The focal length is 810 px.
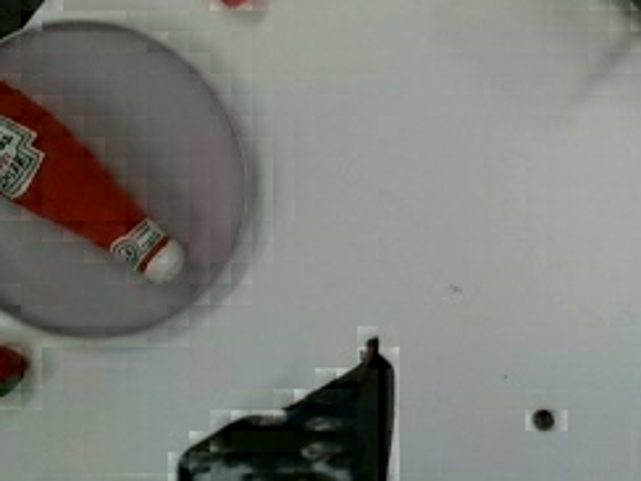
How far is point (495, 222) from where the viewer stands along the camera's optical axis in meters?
0.609

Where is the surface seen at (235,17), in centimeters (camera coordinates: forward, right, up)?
(62.9, -6.4, 17.0)

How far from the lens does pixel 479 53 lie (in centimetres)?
61.9

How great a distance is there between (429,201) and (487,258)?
6.3 centimetres

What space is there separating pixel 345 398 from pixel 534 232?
0.503 metres

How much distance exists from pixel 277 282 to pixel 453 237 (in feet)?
0.454

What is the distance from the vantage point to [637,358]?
59.7cm

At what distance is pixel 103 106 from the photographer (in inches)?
24.80

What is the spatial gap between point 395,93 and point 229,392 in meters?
0.260

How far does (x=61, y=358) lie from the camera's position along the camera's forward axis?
0.637 m

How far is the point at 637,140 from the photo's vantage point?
0.606 metres

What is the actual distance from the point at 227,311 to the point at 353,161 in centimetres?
14.8

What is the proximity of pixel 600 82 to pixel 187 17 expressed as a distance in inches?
12.62

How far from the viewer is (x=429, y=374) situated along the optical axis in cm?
61.5

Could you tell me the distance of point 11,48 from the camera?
25.13 inches

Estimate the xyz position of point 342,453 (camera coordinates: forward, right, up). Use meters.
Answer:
(0.115, 0.003, -0.030)

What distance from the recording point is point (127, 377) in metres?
0.633

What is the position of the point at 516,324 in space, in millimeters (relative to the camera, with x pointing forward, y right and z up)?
(610, 149, -65)
